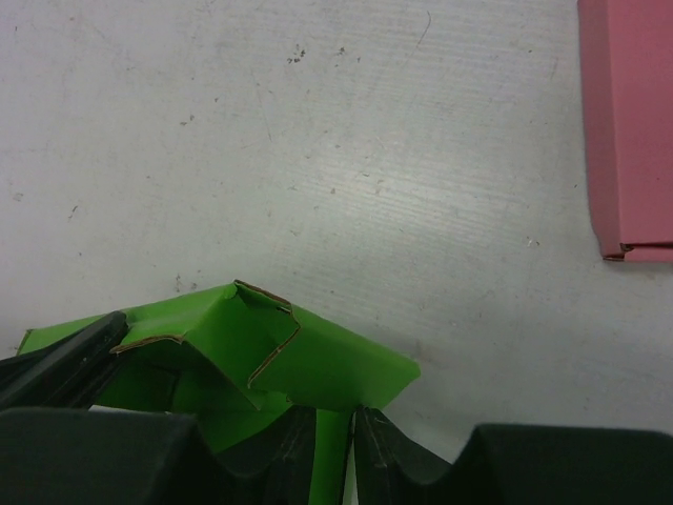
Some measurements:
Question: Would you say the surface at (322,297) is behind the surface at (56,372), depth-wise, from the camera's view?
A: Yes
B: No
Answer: A

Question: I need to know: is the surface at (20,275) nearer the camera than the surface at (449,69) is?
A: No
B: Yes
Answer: A

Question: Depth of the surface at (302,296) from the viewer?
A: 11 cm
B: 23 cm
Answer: B

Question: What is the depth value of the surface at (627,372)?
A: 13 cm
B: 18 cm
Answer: B

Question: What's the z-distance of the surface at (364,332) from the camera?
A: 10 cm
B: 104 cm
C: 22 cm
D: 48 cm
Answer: C

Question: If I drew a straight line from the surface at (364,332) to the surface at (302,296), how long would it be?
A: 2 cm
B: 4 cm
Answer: B

